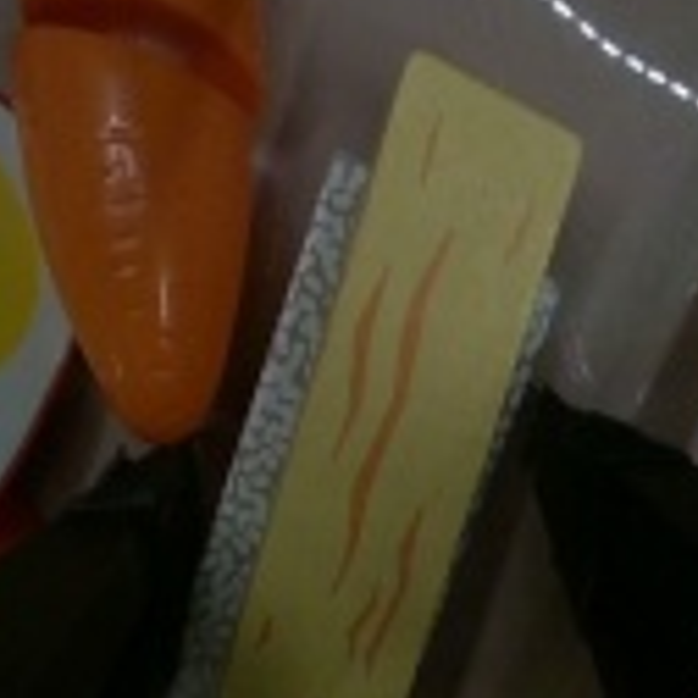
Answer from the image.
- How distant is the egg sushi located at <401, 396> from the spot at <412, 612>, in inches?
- 1 inch
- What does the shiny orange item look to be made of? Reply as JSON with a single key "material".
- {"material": "plastic"}
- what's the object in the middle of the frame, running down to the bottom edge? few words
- toy egg sushi
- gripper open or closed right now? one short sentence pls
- The gripper is open, with its two black fingers apart.
